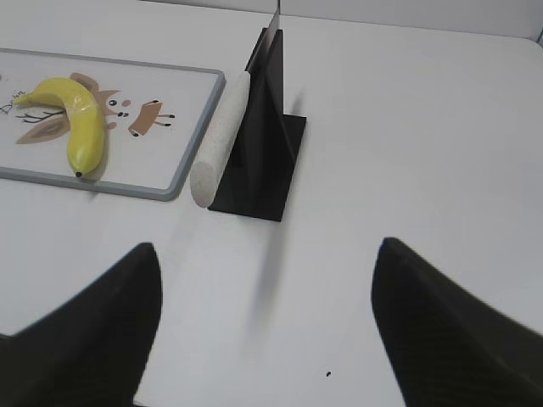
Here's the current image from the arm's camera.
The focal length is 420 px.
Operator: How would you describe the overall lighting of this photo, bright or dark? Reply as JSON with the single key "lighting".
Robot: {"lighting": "bright"}
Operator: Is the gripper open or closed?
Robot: It is open.
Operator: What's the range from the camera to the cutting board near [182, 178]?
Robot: About 45.2cm.
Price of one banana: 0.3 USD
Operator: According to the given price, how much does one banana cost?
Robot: One banana costs 0.3 USD.
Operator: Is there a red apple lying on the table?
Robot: No, there is no red apple on the table.
